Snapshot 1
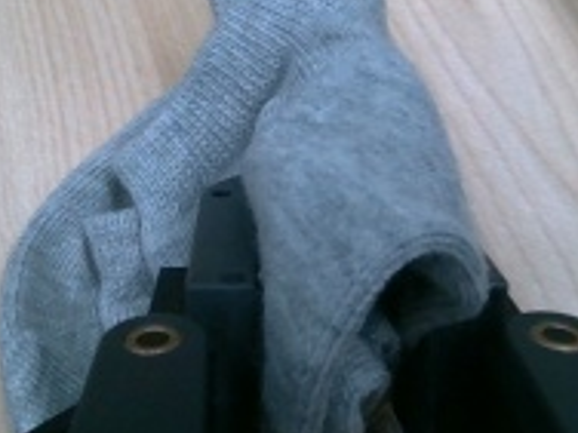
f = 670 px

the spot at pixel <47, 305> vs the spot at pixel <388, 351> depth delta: 0.020 metres
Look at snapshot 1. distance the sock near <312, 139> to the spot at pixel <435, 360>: 0.030 metres
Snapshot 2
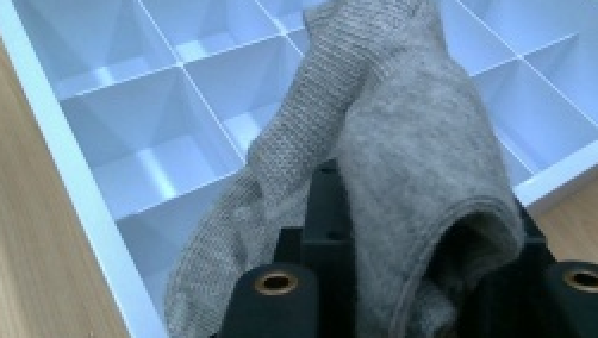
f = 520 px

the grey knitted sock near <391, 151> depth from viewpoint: 0.075 metres
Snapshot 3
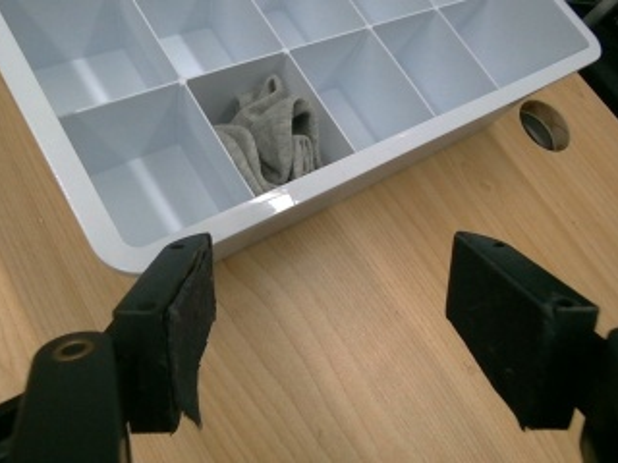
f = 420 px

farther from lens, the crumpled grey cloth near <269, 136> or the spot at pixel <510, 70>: the spot at pixel <510, 70>
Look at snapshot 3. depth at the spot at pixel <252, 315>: 0.221 metres
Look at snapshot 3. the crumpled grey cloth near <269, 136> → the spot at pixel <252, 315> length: 0.093 metres
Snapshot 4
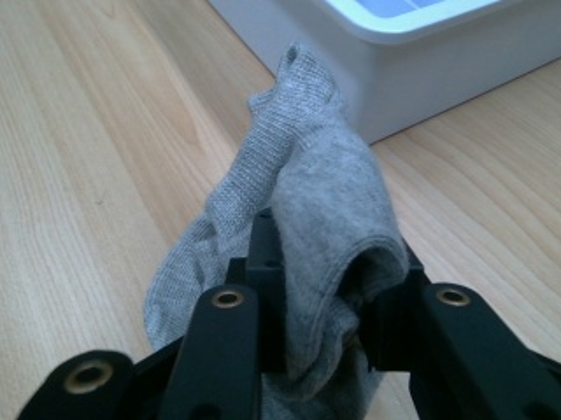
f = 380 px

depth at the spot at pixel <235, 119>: 0.223 metres
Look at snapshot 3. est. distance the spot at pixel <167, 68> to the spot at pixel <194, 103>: 0.028 metres
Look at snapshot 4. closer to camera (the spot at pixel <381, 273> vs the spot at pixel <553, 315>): the spot at pixel <381, 273>
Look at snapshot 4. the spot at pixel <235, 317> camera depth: 0.064 metres
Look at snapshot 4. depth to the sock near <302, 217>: 0.077 metres
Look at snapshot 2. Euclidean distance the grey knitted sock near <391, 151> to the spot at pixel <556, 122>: 0.246 metres
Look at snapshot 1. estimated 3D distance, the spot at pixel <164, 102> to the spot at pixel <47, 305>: 0.039 metres
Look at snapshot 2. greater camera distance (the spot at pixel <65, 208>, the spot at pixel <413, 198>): the spot at pixel <65, 208>
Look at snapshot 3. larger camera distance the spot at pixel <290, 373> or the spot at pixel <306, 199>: the spot at pixel <290, 373>
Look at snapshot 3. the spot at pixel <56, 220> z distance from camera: 0.207 metres
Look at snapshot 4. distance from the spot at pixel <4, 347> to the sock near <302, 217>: 0.147 metres
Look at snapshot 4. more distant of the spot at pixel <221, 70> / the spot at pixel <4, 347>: the spot at pixel <221, 70>
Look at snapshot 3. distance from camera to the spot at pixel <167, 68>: 0.202 metres
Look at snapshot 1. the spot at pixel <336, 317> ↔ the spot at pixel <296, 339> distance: 0.005 metres
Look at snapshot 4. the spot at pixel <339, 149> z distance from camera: 0.089 metres
